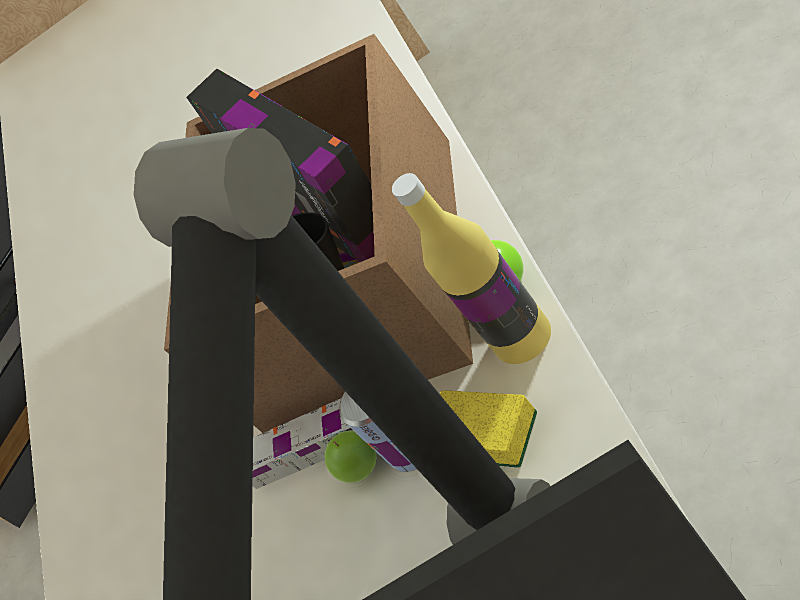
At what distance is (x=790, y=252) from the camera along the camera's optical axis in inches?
80.91

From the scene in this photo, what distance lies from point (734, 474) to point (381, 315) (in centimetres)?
78.8

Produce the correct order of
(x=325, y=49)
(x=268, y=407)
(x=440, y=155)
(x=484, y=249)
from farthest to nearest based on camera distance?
(x=325, y=49) → (x=440, y=155) → (x=268, y=407) → (x=484, y=249)

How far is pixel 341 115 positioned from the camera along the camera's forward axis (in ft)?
5.388

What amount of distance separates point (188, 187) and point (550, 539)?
1.263 ft

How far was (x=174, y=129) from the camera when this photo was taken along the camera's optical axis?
6.836 feet

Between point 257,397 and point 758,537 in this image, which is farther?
point 758,537

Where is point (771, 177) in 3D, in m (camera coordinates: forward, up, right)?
(2.166, 0.223, 0.678)

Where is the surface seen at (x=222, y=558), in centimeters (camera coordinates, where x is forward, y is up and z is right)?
(79.1, -17.2, -11.8)

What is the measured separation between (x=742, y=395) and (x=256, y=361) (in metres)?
0.902

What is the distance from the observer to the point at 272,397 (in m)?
1.485

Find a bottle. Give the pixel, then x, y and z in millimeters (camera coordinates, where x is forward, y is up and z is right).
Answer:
(475,277), at (1294, 25, 82)

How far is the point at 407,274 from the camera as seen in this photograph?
4.419ft

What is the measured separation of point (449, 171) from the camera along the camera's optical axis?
65.05 inches

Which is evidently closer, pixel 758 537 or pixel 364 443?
pixel 364 443

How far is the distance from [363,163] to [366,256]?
0.281 m

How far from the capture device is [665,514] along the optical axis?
94.4 centimetres

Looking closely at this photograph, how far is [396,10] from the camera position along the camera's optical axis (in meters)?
2.778
